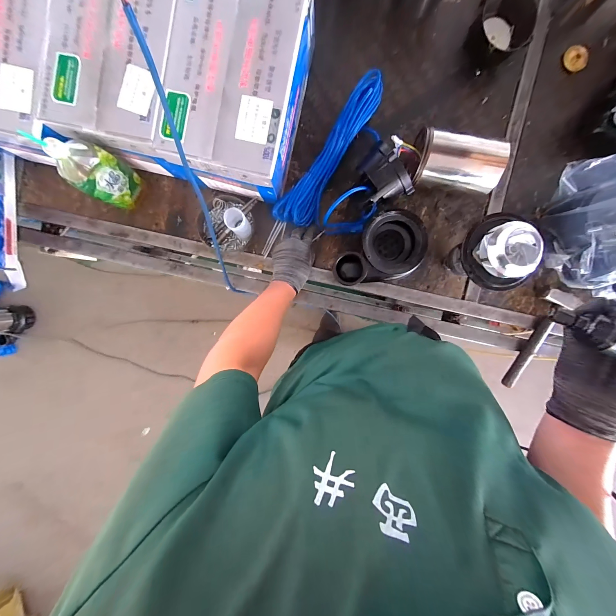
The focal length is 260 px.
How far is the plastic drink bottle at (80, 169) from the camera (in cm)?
57.7
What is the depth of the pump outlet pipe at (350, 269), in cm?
60.4
